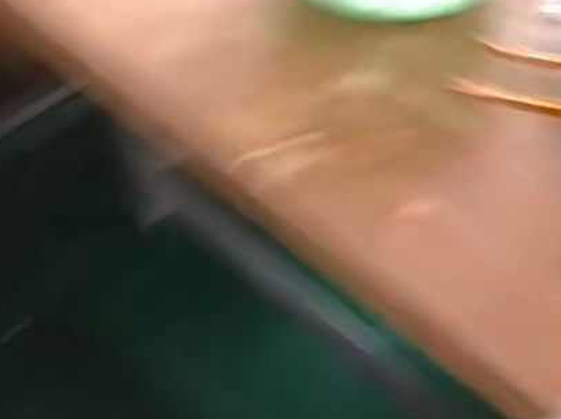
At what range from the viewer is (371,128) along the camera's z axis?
0.728m

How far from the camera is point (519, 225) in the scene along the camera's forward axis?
0.642 metres

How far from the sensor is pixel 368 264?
2.169 feet

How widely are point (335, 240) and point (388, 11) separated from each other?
0.807ft

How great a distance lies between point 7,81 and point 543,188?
48.15 inches

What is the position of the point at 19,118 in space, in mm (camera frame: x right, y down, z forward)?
(-507, -184, 1589)

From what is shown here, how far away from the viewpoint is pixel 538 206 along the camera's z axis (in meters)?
0.648

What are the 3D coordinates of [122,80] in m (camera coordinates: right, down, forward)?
(-0.149, -0.125, 0.755)

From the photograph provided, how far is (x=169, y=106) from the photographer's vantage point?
2.389 feet

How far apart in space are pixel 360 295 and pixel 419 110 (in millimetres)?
194

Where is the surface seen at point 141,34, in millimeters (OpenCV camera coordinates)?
(-145, -185, 823)

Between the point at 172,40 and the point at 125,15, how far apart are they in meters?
0.068

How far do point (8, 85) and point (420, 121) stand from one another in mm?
1094

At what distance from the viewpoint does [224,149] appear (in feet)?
2.316

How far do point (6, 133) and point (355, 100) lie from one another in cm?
103.1

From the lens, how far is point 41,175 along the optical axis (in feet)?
5.128

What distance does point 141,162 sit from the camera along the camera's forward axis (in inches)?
60.29

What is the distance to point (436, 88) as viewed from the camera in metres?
0.754
